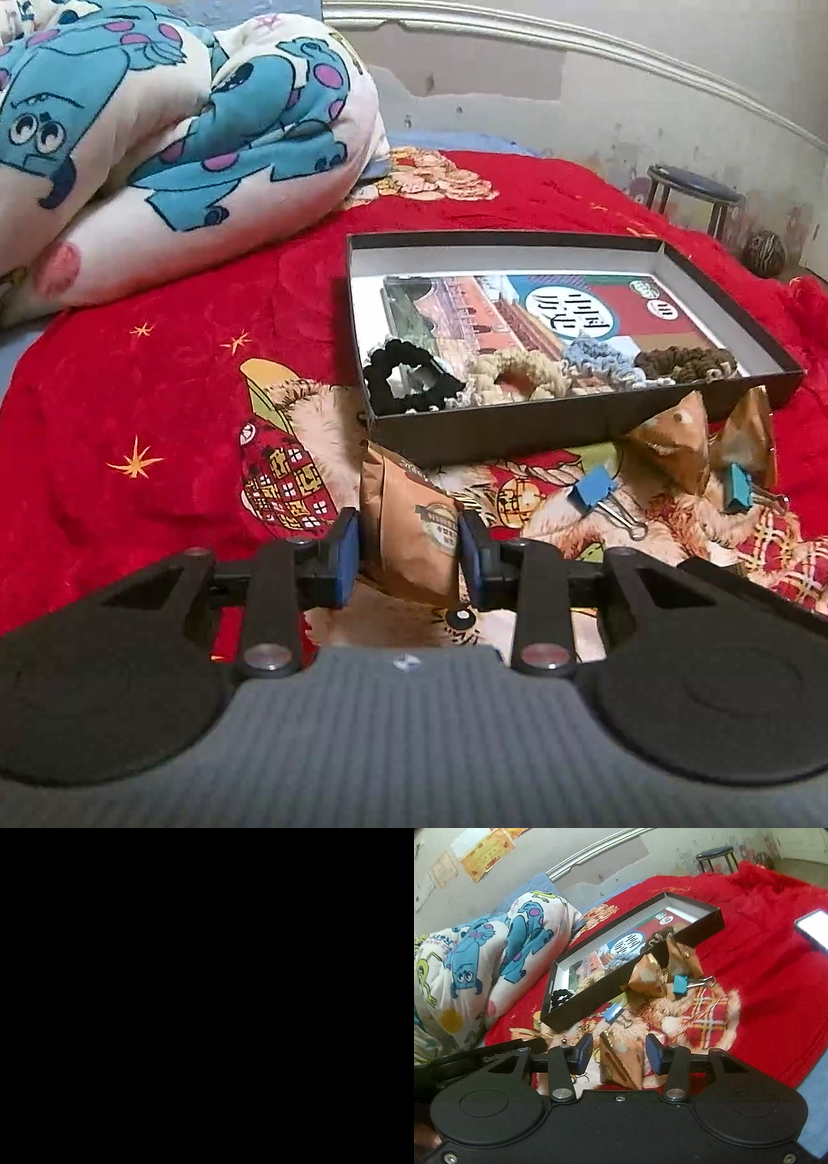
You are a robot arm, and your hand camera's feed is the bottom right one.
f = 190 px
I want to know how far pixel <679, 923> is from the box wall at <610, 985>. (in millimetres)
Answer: 183 millimetres
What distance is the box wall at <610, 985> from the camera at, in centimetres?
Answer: 26.9 centimetres
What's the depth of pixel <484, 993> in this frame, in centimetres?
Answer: 48.4 centimetres
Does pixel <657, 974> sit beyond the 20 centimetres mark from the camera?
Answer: yes
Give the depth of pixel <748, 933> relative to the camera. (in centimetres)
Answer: 21.4 centimetres
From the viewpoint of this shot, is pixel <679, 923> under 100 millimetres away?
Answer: no
